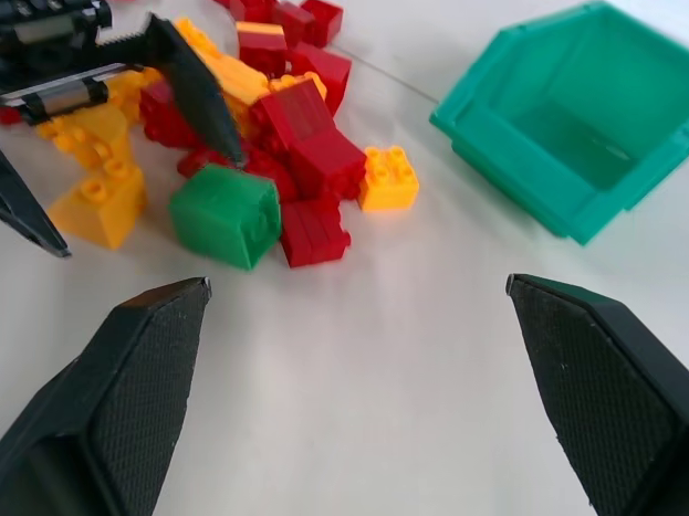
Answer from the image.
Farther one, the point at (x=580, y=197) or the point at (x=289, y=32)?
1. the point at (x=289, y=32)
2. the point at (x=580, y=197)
1
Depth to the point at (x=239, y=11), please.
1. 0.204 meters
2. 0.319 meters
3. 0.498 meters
2
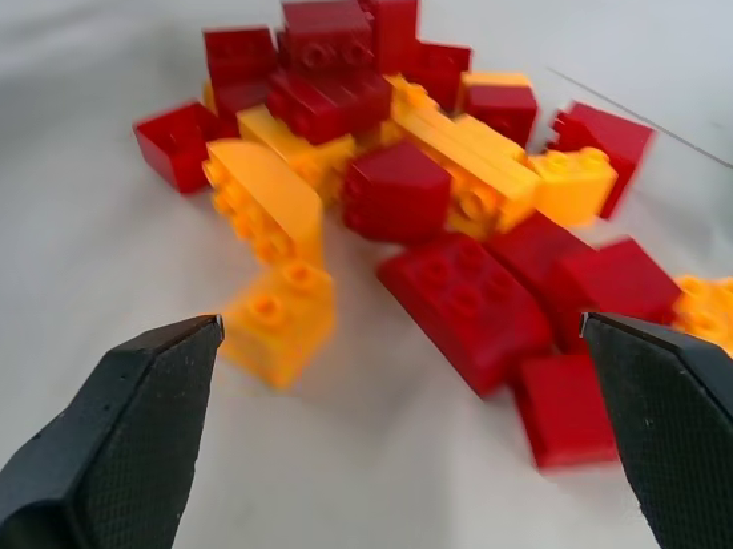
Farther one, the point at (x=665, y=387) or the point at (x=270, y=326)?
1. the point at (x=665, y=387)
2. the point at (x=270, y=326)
2
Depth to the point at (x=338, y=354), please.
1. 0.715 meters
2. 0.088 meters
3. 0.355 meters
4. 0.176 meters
4
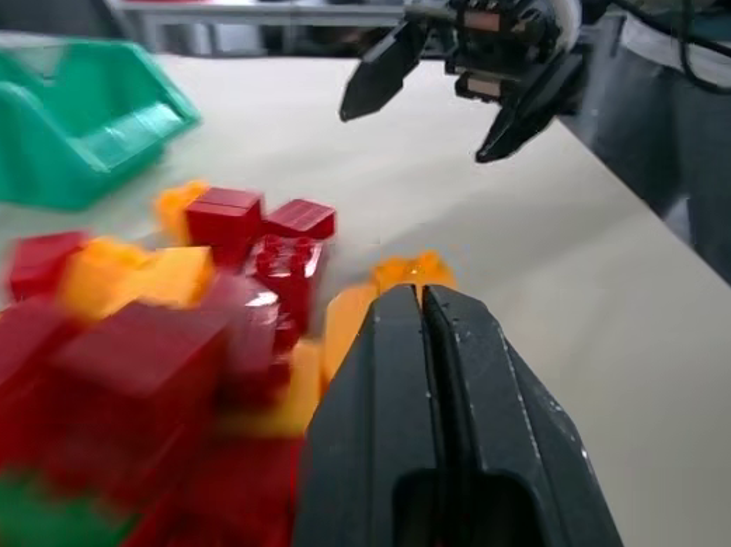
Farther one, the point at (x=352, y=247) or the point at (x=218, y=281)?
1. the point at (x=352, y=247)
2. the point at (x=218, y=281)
1
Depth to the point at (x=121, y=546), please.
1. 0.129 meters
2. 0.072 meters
1
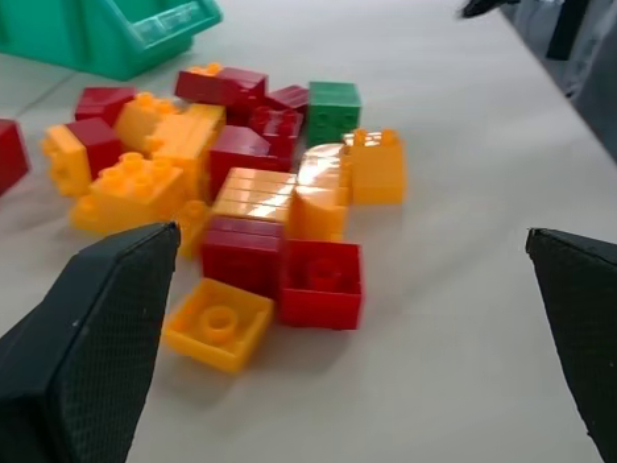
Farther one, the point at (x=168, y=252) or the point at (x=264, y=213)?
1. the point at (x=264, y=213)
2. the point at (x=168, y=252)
1
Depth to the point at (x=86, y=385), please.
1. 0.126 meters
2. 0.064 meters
2
